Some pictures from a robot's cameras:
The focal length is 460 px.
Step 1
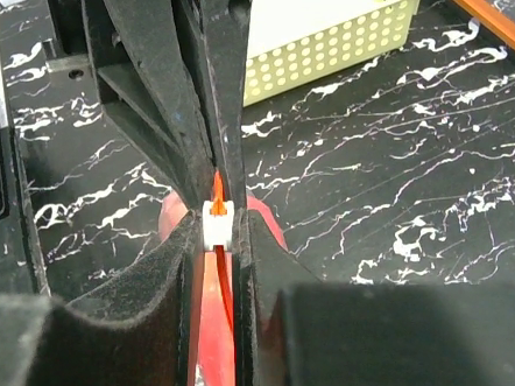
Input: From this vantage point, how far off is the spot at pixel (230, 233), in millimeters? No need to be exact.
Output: 143
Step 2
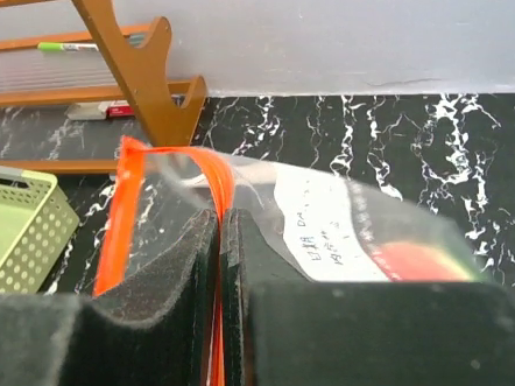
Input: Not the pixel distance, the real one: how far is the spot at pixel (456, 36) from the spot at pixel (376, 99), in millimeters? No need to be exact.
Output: 131
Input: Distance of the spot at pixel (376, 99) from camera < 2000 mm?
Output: yes
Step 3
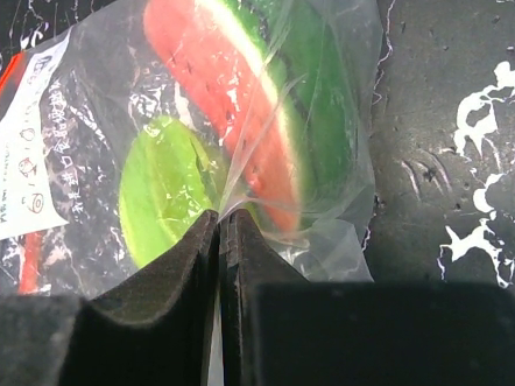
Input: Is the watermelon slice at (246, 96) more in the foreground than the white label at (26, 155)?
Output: yes
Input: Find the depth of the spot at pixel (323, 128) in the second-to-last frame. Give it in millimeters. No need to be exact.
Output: 642
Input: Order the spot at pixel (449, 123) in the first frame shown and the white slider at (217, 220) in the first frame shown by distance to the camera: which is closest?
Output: white slider at (217, 220) in the first frame shown
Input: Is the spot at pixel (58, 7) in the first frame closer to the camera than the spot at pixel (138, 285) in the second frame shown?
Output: no
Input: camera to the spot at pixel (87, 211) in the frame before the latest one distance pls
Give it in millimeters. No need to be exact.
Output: 637
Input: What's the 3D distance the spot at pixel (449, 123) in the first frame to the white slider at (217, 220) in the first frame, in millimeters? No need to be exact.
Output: 381
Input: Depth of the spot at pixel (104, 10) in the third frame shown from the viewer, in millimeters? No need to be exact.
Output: 266
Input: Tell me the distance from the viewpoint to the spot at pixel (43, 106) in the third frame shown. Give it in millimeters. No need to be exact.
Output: 241
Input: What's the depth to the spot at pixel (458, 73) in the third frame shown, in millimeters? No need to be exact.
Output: 197
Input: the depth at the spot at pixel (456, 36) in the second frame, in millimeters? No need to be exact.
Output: 576
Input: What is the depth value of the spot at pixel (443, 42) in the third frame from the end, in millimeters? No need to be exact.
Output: 500
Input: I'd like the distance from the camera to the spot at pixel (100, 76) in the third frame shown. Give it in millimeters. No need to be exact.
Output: 237
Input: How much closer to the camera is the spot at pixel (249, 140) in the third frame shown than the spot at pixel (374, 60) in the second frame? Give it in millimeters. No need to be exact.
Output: 445
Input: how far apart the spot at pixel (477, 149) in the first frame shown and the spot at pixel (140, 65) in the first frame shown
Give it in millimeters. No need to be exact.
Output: 391
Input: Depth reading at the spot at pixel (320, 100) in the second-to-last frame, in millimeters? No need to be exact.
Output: 677
